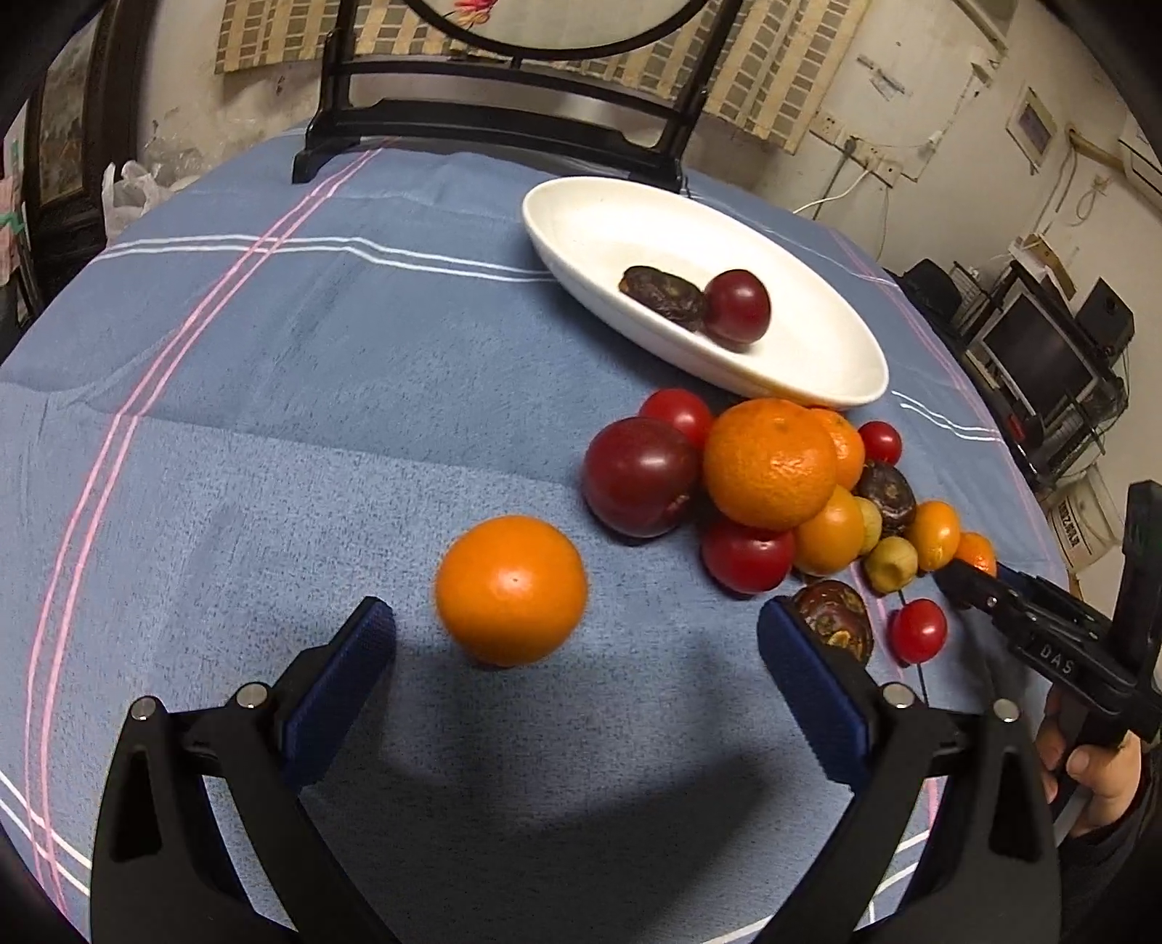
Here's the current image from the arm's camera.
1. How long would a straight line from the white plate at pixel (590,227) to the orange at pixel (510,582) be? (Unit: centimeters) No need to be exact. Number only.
27
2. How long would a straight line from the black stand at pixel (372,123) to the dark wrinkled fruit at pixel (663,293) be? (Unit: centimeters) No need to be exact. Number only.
36
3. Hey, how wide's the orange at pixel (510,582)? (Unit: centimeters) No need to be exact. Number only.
4
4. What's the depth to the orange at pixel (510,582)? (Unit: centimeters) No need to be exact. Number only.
10
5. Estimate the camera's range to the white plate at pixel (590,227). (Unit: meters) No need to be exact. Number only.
0.28
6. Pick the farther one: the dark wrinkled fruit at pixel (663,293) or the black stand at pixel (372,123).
black stand
